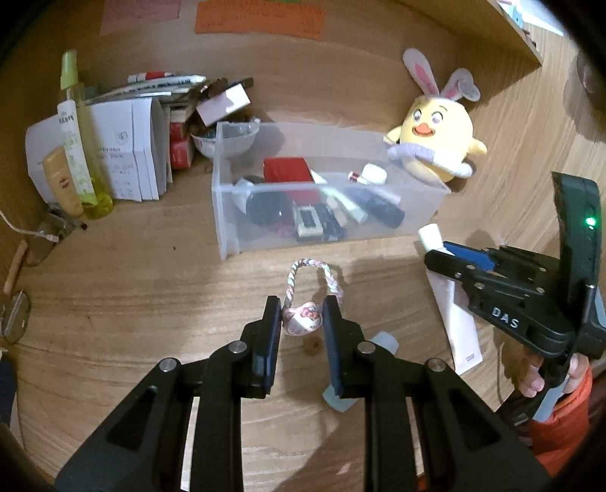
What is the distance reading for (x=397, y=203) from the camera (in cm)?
21.9

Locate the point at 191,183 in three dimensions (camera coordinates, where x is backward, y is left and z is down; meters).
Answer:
(-0.280, 0.150, -0.082)

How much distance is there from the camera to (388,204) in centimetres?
21.7

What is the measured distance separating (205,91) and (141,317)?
11.49 inches

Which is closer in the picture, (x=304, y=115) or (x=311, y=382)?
(x=311, y=382)

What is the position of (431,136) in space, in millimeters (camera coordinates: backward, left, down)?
(-324, -222, -188)

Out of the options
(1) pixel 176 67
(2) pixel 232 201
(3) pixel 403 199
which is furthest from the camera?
(1) pixel 176 67

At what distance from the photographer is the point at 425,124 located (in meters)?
0.330

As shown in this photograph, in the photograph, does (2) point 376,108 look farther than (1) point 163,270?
Yes

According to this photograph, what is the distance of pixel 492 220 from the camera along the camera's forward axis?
33.8 centimetres

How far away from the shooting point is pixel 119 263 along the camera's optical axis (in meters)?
0.176

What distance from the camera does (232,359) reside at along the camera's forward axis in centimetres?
6.8

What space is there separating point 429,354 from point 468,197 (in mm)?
381

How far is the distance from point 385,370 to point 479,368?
19.0cm

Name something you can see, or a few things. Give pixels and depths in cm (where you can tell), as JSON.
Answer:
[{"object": "braided hair tie", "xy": [303, 321]}, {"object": "clear plastic bin", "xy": [227, 212]}, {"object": "small teal bottle", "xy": [341, 400]}, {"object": "bowl", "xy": [226, 144]}, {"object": "yellow chick plush", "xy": [434, 140], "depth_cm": 32.2}]

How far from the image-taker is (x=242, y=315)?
0.170 metres

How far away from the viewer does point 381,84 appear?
35.1 centimetres

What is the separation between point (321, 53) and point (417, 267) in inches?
14.31
